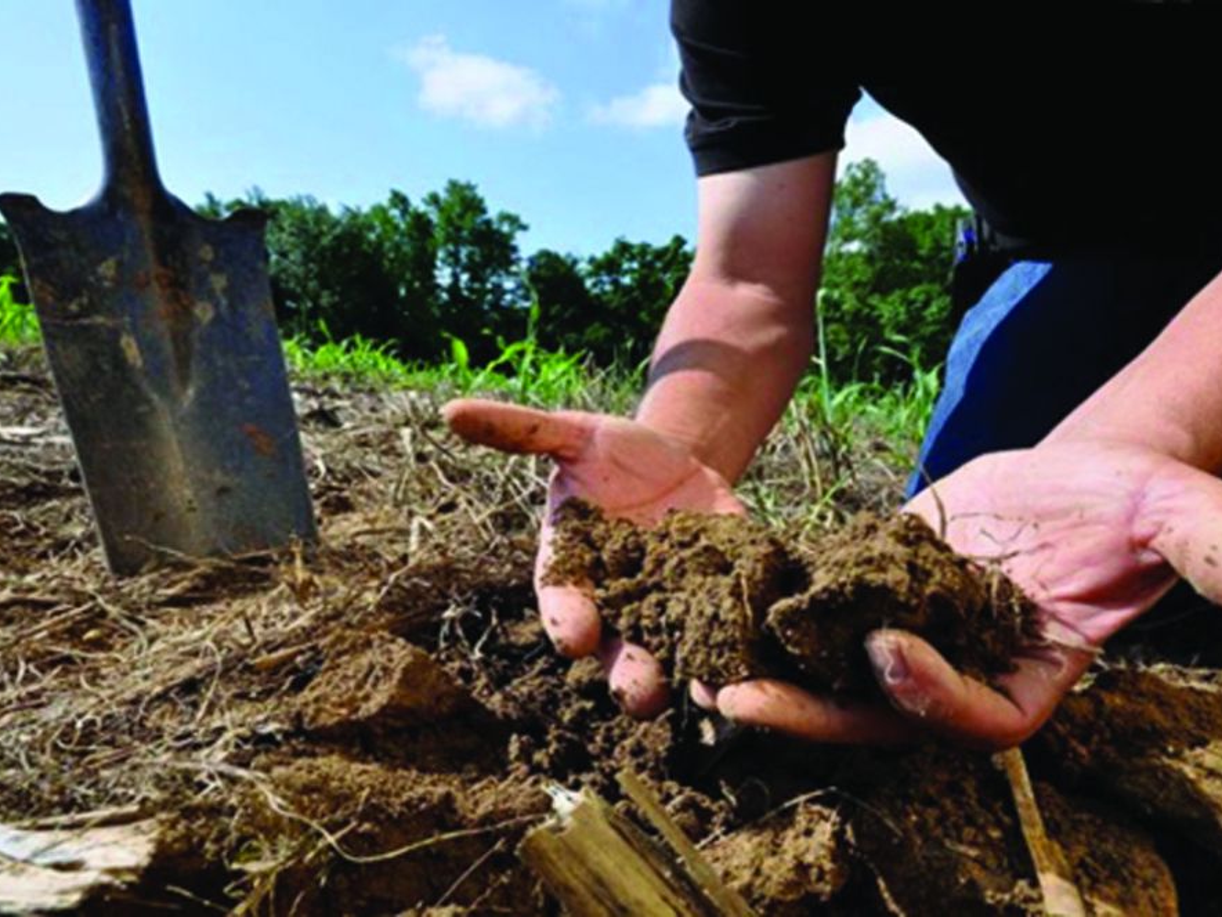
Q: Give me the depth of the shovel blade at (166,376). (in cm) Roughly is fine. Just the number.
A: 75
Q: What depth does the camera see the surface at (708,47) at in cm? Roughly is fine. Just the number.
A: 82
Q: If you measured straight from the surface at (708,47) to the shovel blade at (166,376) with a ruler, what would you get in cm? Roughly is fine. Just the number.
A: 46
Q: Estimate how far from the lens the surface at (1049,134) is. (in cm) Roughly is fine. Just the number.
A: 82
Q: What distance is there between the surface at (917,789) and the surface at (1049,134) in cm? Roughly is fine. Just the number.
A: 58
Q: Distance of the surface at (774,69) from the lens in cm? Roughly is fine. Just the number.
A: 79
